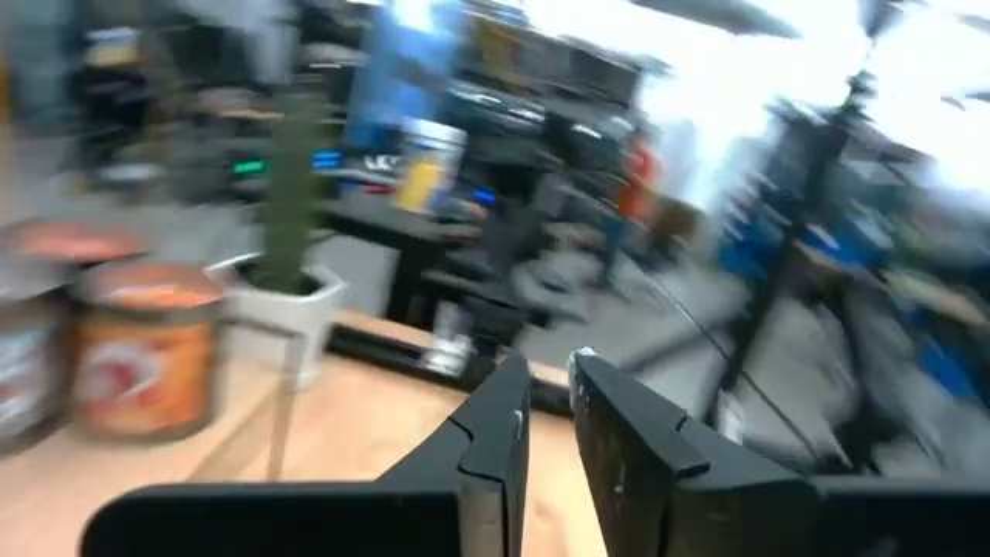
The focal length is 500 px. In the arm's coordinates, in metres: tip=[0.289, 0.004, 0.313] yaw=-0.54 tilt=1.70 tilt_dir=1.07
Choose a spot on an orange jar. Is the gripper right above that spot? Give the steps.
Orange jar: at (146, 333)
Spot straight below the gripper: below the picture
Error right in the picture: about -0.183 m
Error up in the picture: about 0.154 m
Picture right, in the arm's axes = (cos(yaw), sin(yaw)) = (cos(-0.54), sin(-0.54)) = (0.858, -0.514)
Picture up, in the arm's axes = (-sin(yaw), cos(yaw)) = (0.514, 0.858)
Move = error right * picture right + error up * picture up = -0.183 * (0.858, -0.514) + 0.154 * (0.514, 0.858) = (-0.078, 0.226) m
New position = tip + move = (0.289, 0.004) + (-0.078, 0.226) = (0.211, 0.230) m
Distance to move = sqrt((-0.078)^2 + 0.226^2) = 0.239 m
Lined up (within 0.02 m)? 0.239 >= 0.02, so no
